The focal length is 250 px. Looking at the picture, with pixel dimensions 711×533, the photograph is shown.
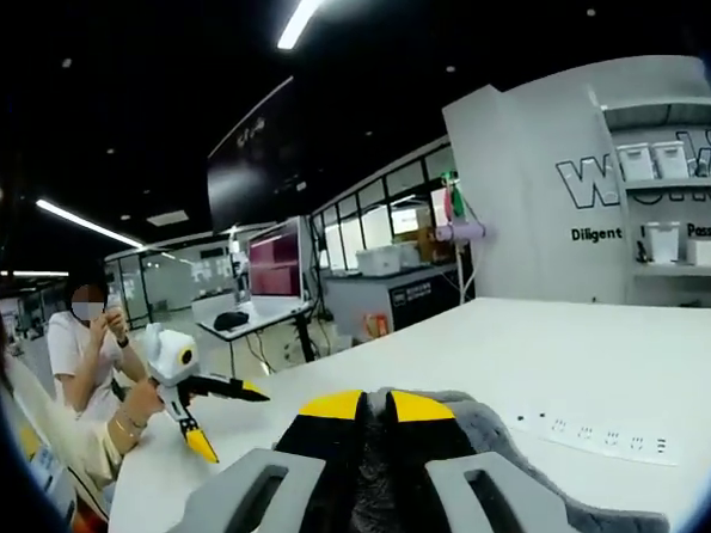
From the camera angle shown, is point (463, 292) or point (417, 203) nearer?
point (463, 292)

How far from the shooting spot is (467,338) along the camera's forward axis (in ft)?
1.893

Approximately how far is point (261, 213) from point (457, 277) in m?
2.313

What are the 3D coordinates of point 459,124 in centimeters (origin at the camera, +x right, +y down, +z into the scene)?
(115.0, -163.2, 237.8)

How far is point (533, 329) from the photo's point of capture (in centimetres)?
51.7

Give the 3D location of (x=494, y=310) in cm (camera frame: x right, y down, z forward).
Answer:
(46.3, 14.4, 74.9)

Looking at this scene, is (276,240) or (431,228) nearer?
(276,240)

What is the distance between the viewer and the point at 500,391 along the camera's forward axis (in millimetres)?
325

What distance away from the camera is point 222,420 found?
0.361 meters

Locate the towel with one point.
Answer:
(476,427)

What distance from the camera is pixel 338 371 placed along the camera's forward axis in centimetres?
53.7

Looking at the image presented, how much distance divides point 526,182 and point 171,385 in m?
2.754

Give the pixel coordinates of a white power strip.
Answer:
[607, 437]

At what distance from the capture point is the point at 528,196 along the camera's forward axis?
1.978 meters

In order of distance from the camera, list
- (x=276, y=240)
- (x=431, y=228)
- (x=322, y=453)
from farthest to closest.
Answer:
1. (x=431, y=228)
2. (x=276, y=240)
3. (x=322, y=453)

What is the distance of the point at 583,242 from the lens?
5.202ft

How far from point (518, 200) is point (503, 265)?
70.0cm

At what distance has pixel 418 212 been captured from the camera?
4.093 meters

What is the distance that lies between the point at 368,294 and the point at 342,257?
392.4 centimetres
